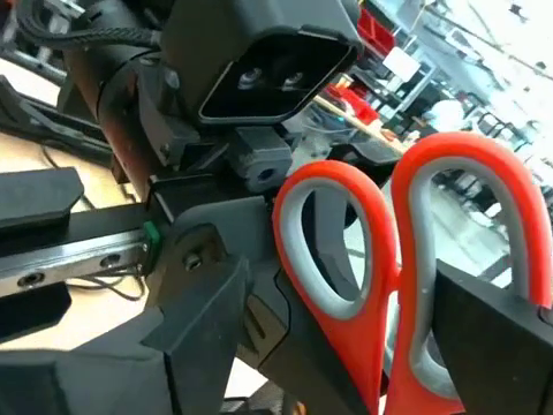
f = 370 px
How far does the surface at column 229, row 345 lie from the point of view of this shot, in millimetres? 91 mm
Where along the depth axis is the surface at column 303, row 310, counting from the camera, in millimetres? 118 mm
i need the depth for the surface at column 523, row 315
(Unit: millimetres) 68 mm
Does the camera see the surface at column 470, row 278 at a greater distance than the surface at column 180, row 327? Yes or no? yes
Any idea how far the surface at column 531, row 214 is from the surface at column 523, row 315, in millimetres? 22 mm
Is the surface at column 514, row 325 less than 41 mm away from where the picture was taken? Yes or no? no
